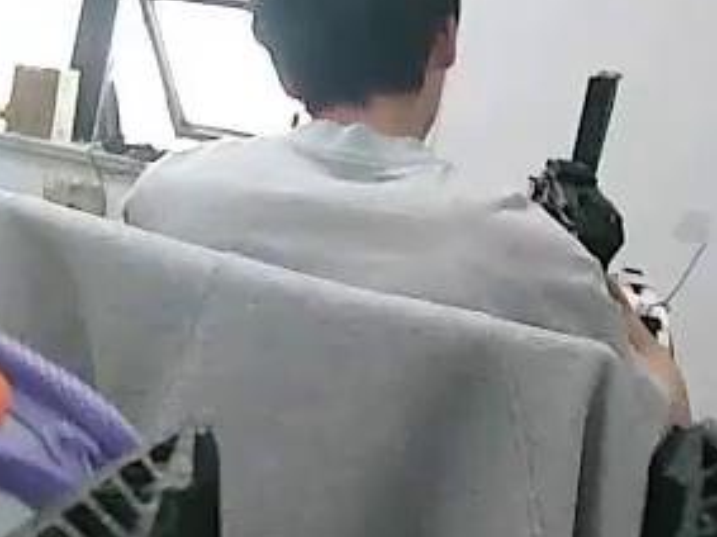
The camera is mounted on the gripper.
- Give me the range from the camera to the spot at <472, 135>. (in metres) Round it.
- Measured from the camera, the spot at <472, 135> is 2.02 m away.
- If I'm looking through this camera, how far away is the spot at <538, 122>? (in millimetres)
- Along the camera's viewing axis, the spot at <538, 122> is 1960 mm out.
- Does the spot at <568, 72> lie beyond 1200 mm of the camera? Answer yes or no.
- yes
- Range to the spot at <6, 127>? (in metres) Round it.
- From the viewpoint of this photo, the spot at <6, 127> is 2.42 m away.
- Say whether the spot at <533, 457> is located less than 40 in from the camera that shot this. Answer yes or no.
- yes
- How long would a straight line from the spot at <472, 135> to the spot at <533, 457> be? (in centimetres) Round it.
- The straight-line distance between the spot at <472, 135> and the spot at <533, 457> is 144 cm.
